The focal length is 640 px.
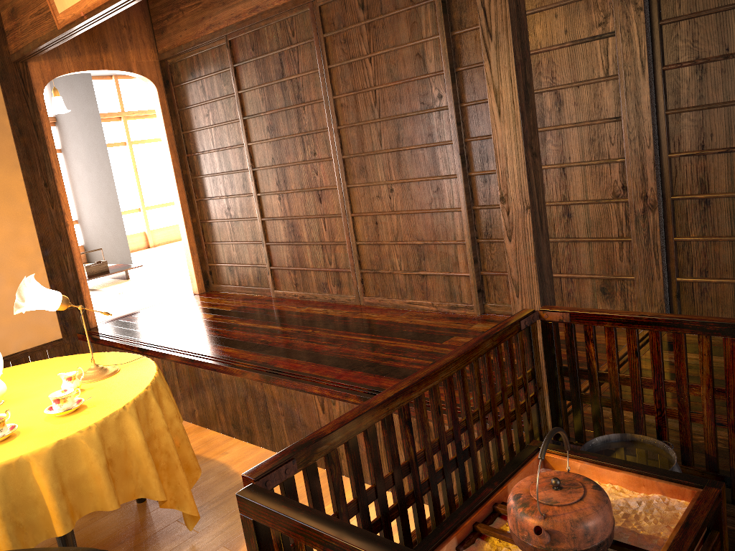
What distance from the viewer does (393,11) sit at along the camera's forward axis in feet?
11.9

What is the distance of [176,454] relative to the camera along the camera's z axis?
260 centimetres

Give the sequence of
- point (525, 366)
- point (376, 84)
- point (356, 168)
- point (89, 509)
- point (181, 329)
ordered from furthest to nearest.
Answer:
point (181, 329) > point (356, 168) > point (376, 84) > point (89, 509) > point (525, 366)

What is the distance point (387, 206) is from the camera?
4.01 m

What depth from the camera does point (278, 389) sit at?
3.20 metres

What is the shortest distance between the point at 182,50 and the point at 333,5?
1.67 m

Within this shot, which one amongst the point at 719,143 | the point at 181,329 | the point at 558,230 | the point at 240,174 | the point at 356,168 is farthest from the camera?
the point at 240,174

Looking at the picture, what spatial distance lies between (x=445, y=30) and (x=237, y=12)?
179cm

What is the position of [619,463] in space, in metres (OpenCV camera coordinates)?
(0.56, 0.46, 1.42)

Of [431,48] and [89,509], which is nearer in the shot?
[89,509]

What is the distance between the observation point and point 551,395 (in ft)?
6.60

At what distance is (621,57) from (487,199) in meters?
1.01

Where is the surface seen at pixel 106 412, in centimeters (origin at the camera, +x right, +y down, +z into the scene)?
(-96, 57, 235)

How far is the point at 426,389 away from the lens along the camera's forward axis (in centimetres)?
157

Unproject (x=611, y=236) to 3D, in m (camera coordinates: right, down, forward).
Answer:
(1.20, -0.10, 3.14)

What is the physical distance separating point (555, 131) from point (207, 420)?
8.37 feet

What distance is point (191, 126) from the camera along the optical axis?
5.33 metres

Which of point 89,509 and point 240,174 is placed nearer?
point 89,509

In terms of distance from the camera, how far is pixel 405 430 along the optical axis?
1533 millimetres

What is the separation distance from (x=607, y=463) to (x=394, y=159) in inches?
107

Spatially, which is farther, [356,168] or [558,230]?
[356,168]

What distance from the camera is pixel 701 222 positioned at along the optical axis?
9.35 feet

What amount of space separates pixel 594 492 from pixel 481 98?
8.56 ft
